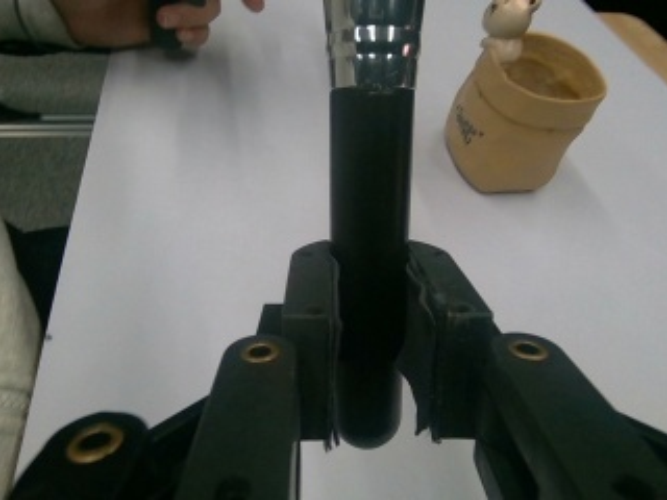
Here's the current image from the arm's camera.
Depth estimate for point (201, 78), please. The camera is 13.5 inches from point (201, 78).
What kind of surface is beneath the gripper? It is a plain white tabletop.
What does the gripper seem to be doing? Gripping a black and silver object
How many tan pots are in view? There is one tan pot.
